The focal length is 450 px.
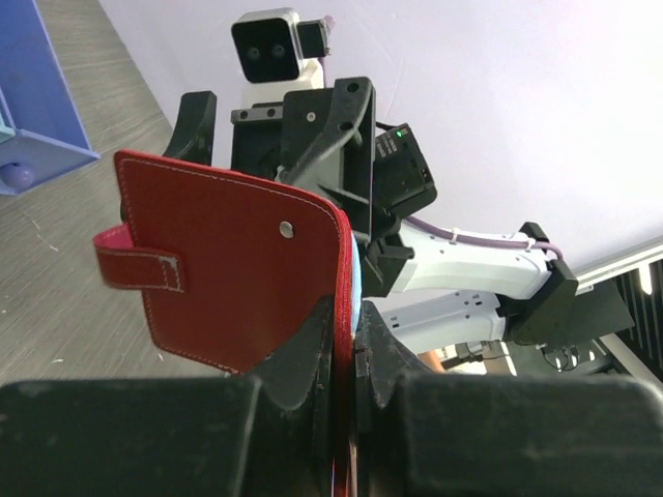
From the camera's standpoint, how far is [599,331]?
1.015 metres

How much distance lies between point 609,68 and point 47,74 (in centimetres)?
79.7

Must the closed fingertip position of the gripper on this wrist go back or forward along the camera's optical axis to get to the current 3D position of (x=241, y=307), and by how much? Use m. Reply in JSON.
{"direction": "forward", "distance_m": 0.042}

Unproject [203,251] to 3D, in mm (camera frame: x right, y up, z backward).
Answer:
(-52, -1, -184)

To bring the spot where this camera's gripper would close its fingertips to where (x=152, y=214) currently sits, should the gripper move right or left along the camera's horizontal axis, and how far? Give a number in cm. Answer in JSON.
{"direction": "left", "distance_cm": 7.5}

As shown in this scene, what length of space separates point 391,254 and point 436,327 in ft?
0.562

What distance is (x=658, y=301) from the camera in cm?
372.9

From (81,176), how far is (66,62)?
149mm

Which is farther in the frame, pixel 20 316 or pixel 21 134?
pixel 20 316

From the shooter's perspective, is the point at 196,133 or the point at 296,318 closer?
the point at 296,318

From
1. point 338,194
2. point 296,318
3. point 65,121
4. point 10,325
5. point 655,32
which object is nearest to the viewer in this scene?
point 296,318

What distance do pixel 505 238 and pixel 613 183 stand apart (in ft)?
1.608

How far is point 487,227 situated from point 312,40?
62.6cm

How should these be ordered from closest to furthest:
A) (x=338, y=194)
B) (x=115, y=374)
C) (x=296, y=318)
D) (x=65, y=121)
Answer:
(x=296, y=318)
(x=338, y=194)
(x=65, y=121)
(x=115, y=374)

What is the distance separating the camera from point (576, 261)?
2.880 feet

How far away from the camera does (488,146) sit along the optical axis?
769 millimetres

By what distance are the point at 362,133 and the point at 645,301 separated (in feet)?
15.281

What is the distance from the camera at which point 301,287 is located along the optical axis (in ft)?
0.555

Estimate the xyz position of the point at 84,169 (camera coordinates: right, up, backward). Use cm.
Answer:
(-24.6, 7.9, -45.6)

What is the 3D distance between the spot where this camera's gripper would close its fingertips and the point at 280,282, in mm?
35

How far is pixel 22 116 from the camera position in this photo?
1.150 ft

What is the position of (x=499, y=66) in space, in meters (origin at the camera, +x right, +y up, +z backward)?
(0.275, 0.296, -0.714)

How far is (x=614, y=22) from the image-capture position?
27.27 inches

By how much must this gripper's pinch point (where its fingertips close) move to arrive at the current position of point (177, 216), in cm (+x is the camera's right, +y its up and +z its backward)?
(-6.4, 3.1, -3.0)

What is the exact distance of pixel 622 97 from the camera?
0.746m

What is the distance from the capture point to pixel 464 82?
2.365 feet
